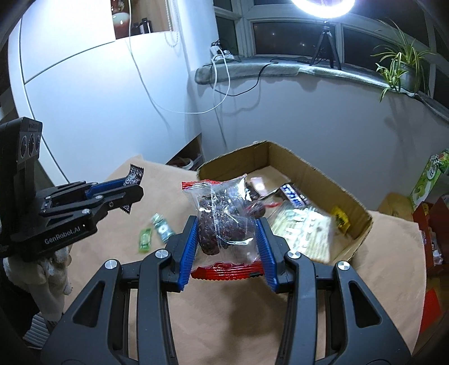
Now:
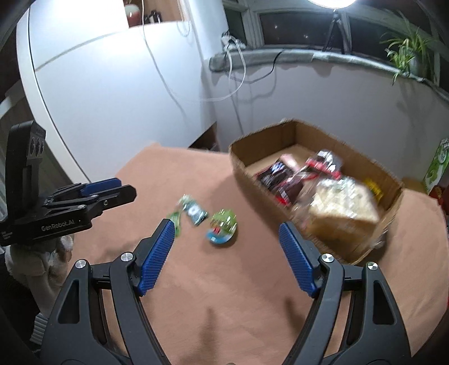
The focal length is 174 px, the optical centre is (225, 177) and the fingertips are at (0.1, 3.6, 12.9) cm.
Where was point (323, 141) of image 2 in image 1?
[295, 165]
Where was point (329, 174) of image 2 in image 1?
[293, 202]
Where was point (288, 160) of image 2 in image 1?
[257, 184]
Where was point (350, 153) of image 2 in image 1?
[320, 179]
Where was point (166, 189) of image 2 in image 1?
[143, 204]
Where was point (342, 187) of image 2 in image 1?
[303, 218]
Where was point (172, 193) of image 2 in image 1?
[148, 209]
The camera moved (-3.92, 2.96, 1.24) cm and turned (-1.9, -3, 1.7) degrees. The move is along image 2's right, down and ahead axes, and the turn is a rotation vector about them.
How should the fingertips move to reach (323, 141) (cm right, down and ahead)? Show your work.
In image 1: (295, 165)
Lens distortion: too large to triangulate
Estimated depth ≈ 28.1 cm
Right of the camera ≈ 18.2 cm
Down from the camera ≈ -6.5 cm
From the fingertips = (right, down, depth) − fingertips = (18.2, -6.5, 28.1) − (0.1, 3.6, 12.9) = (18.1, -10.1, 15.2) cm
If I closed now, would that point be between the fingertips? no
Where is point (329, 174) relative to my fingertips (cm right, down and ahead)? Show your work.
In image 1: (293, 202)
Lens distortion: too large to triangulate
Estimated depth ≈ 20.8 cm
Right of the camera ≈ 14.3 cm
Down from the camera ≈ -0.3 cm
From the fingertips = (right, down, depth) − fingertips = (14.3, -0.3, 20.8) − (0.1, 3.6, 12.9) = (14.2, -3.9, 7.9) cm
If I closed now, would that point be between the fingertips? no
